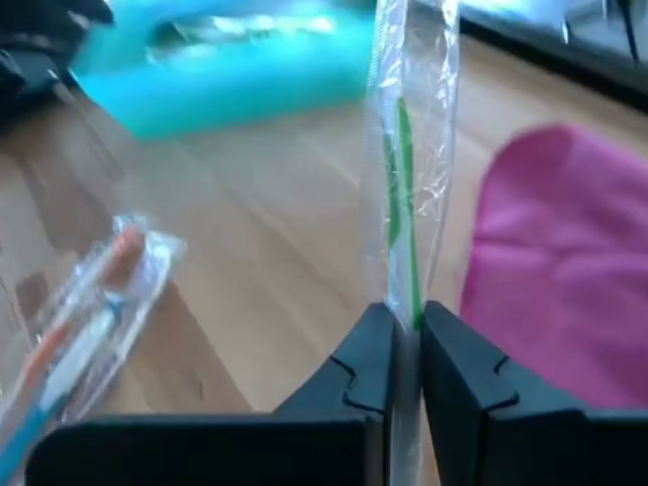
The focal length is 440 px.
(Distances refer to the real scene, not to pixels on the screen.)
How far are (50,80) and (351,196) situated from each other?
0.337m

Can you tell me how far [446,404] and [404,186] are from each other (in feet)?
0.179

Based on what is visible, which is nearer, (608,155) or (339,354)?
(339,354)

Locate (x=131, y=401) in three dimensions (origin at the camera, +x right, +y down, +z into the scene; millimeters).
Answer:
(-104, 86, 249)

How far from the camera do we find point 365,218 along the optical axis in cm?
28.9

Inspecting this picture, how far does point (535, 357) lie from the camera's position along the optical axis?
209mm

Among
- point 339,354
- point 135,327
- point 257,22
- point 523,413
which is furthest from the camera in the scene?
point 257,22

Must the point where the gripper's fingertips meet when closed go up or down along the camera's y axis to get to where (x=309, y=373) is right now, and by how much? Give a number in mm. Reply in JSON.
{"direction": "down", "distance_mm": 51}

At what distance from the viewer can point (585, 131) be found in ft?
0.872

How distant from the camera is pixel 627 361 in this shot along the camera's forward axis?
19.5cm

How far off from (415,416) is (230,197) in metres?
0.260

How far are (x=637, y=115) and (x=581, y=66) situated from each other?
5.7 cm

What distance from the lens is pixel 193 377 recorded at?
9.81 inches

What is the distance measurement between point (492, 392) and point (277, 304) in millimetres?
211

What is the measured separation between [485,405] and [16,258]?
37.0 cm

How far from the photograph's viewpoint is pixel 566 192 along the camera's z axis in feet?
0.830

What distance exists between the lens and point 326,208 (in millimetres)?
301

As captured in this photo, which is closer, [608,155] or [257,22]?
[608,155]

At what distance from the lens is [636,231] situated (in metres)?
0.222

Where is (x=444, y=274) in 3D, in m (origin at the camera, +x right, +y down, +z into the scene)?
(0.071, 0.019, 0.250)

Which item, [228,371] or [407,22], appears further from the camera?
[228,371]

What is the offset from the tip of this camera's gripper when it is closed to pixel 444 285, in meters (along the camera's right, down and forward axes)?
(0.048, 0.006, 0.139)

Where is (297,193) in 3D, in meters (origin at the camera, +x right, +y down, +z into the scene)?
(-0.018, -0.035, 0.315)

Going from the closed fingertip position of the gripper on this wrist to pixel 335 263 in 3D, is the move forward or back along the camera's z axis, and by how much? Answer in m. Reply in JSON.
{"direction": "forward", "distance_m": 0.165}

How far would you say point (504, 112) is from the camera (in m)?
0.318

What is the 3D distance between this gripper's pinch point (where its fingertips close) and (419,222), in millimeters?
23

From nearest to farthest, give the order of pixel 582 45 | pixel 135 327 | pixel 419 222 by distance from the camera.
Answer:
pixel 419 222
pixel 135 327
pixel 582 45
